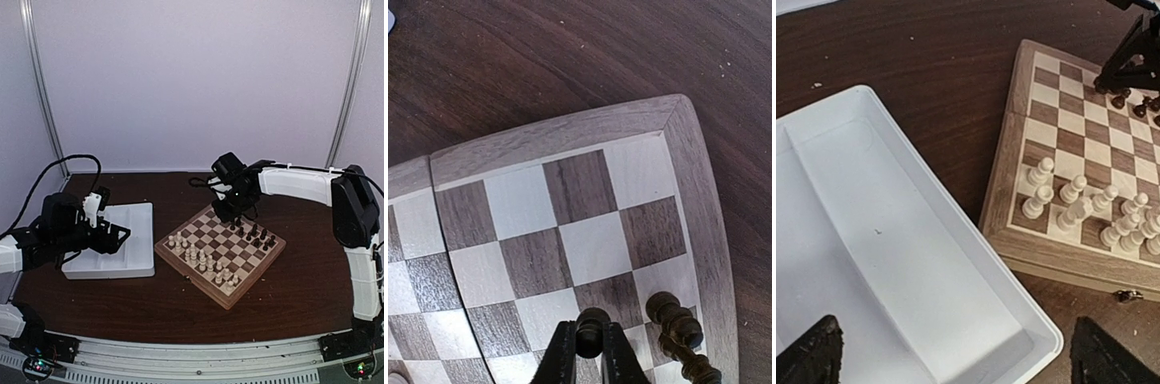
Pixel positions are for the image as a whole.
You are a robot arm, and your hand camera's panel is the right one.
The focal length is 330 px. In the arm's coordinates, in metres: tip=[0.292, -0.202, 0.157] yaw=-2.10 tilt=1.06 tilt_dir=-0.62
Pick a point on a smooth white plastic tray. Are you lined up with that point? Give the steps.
Smooth white plastic tray: pixel (876, 233)
Spot straight below the gripper: (923, 357)
Error right in the image ~ -0.041 m
Error up in the image ~ 0.093 m
Image right, in the arm's axes = (cos(yaw), sin(yaw)) = (cos(-2.10), sin(-2.10)) = (-0.505, -0.863)
Image up, in the arm's axes = (-sin(yaw), cos(yaw)) = (0.863, -0.505)
Move = error right * image right + error up * image up = -0.041 * (-0.505, -0.863) + 0.093 * (0.863, -0.505) = (0.101, -0.012) m
Target = tip + move = (0.292, -0.202) + (0.101, -0.012) = (0.393, -0.214) m
Length of the move = sqrt(0.101**2 + (-0.012)**2) = 0.102 m
Lined up (within 0.02 m)? 0.102 >= 0.02, so no
